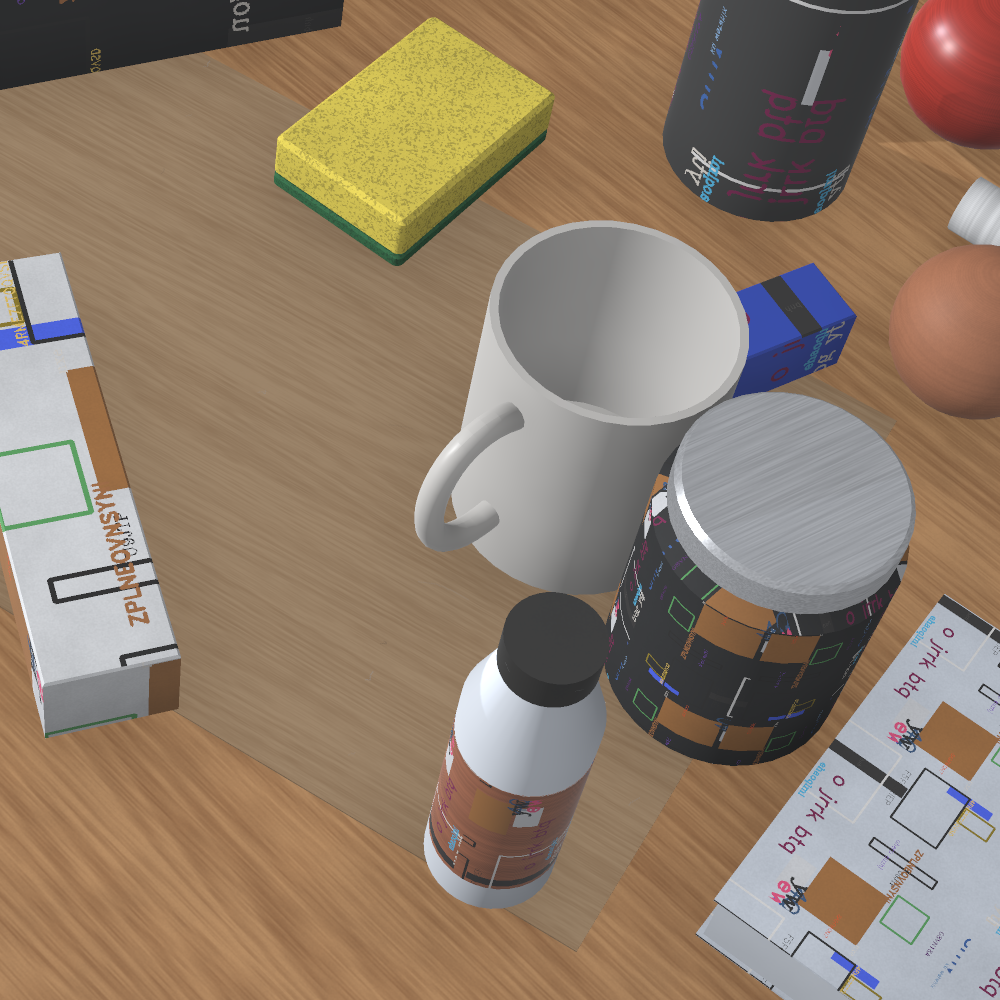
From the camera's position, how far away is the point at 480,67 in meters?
0.882

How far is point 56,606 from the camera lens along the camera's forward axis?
70.0 centimetres

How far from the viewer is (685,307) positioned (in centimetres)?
75.6

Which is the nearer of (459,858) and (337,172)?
(459,858)

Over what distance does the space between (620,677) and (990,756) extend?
0.126m

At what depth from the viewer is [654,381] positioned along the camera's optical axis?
793 mm

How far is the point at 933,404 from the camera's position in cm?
82.6

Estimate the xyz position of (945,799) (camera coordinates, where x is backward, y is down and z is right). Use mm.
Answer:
(-717, 99, 147)

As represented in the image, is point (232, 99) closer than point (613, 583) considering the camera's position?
No

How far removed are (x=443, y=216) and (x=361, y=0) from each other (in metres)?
0.135

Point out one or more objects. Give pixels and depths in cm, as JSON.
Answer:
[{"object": "bottle", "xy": [519, 753], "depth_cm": 62.1}, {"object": "jar", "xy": [758, 577], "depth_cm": 65.4}]

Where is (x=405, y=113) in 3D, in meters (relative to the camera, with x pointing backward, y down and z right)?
(-0.861, -0.153, -0.037)

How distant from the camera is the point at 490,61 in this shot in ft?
2.904

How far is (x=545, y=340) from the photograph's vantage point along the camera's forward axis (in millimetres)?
786

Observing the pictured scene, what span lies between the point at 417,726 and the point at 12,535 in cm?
14.9

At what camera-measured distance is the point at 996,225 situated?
0.882 m

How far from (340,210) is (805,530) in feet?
0.881
